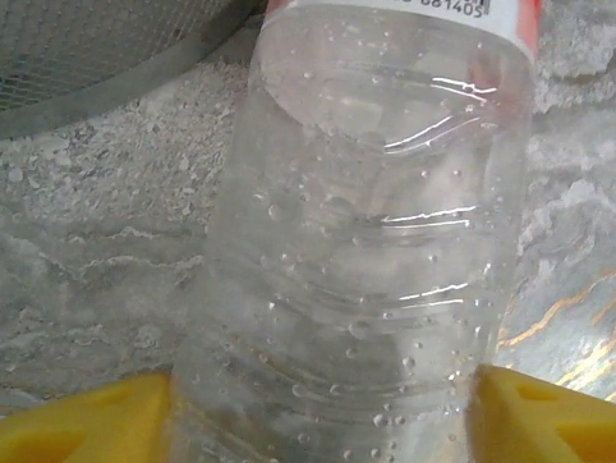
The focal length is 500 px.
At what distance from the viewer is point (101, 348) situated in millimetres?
131

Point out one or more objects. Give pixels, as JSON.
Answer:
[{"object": "bin wall", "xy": [63, 8]}]

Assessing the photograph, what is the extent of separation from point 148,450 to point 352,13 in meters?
0.084

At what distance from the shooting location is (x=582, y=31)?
0.168 metres

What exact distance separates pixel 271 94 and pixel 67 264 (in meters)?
0.077

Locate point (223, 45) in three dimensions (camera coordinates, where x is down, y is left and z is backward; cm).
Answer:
(-5.7, 2.6, -15.2)

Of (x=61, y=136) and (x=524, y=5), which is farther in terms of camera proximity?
(x=61, y=136)

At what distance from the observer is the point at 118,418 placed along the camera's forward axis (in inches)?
2.92

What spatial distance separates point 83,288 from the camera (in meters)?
0.134

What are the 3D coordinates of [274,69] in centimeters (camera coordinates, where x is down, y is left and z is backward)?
(-3.2, 0.7, -9.7)

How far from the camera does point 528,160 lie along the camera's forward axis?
6.13 inches

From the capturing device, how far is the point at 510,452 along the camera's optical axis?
0.075m

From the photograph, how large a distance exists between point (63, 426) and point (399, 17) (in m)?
0.087

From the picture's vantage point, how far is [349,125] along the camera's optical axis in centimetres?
9.6

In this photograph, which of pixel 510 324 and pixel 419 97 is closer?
pixel 419 97

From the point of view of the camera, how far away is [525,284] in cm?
14.9

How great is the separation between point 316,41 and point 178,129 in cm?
6.5
